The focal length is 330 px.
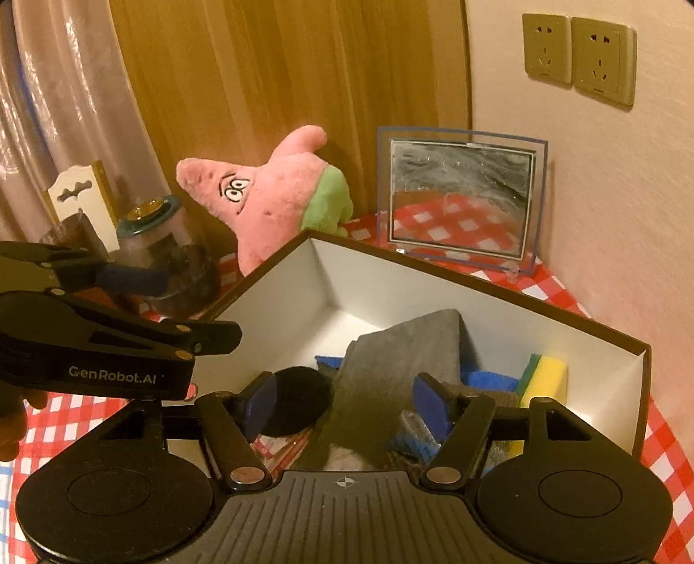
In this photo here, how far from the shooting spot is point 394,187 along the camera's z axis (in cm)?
42.4

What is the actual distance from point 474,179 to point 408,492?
0.390m

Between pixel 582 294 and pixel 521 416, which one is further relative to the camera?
pixel 582 294

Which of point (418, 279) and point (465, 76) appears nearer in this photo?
point (418, 279)

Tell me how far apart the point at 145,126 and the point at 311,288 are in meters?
0.339

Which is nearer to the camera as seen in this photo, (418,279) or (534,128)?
(418,279)

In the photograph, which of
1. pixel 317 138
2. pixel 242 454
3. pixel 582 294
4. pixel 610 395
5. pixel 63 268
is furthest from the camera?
pixel 317 138

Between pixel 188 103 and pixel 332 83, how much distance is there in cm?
20.3

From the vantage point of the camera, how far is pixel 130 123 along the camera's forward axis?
0.998 m

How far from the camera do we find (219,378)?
0.972 feet

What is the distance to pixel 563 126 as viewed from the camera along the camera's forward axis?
30.3 centimetres

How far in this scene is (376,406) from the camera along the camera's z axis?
10.57 inches

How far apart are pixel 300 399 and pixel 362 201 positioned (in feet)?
1.145

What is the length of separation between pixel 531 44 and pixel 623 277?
11.53 inches

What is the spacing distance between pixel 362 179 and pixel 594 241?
354 mm

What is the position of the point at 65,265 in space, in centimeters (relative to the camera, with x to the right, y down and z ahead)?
(-15.3, -1.1, 13.4)

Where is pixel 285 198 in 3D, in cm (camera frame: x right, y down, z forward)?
(-7.3, -9.9, 38.5)

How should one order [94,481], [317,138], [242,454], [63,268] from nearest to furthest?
[94,481] → [242,454] → [63,268] → [317,138]

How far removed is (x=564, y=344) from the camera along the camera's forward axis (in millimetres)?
220

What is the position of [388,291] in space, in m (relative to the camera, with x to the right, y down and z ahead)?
(0.040, 0.009, 0.324)

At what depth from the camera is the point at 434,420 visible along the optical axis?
0.105 meters

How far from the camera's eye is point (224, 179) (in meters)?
0.417

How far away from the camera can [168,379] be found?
0.340ft
